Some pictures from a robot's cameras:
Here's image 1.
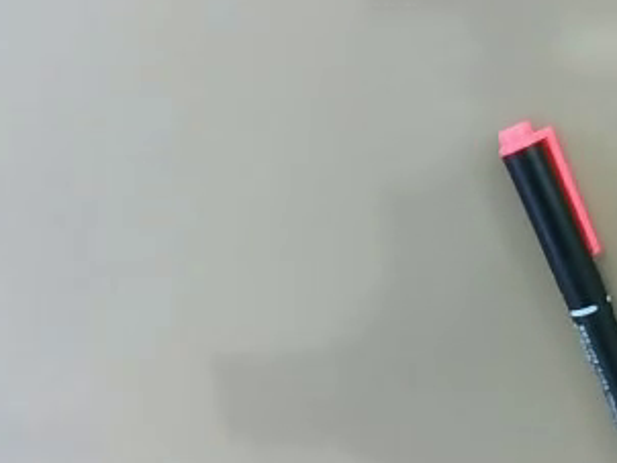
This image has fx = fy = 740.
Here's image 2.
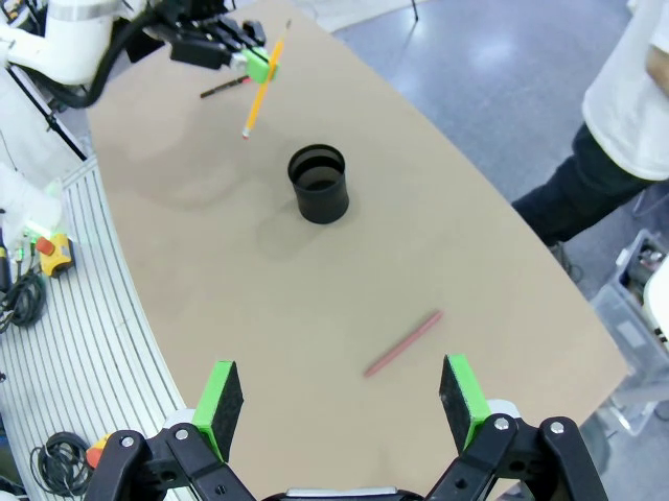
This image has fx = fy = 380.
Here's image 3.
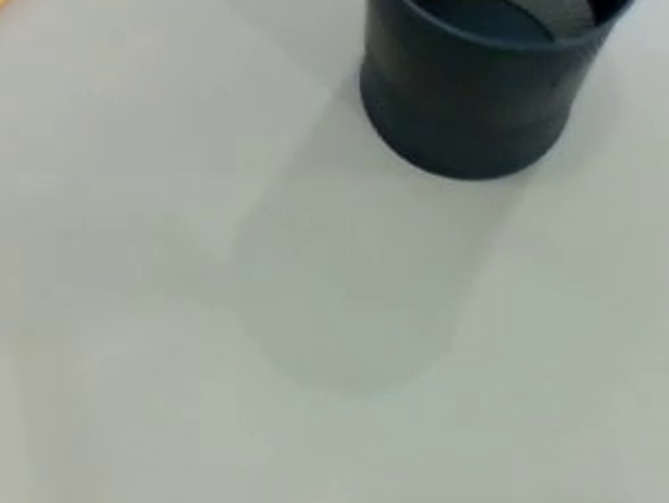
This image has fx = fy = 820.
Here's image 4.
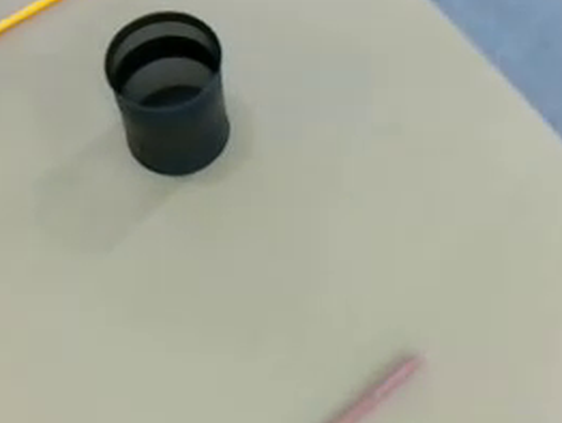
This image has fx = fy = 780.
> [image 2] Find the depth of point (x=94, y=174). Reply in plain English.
Looks like 0.862 m.
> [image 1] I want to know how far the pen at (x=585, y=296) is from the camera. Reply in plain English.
About 0.170 m from the camera.
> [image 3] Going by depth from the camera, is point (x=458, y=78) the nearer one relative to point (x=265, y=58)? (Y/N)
Y
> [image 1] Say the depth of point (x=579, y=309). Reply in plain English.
About 0.171 m from the camera.
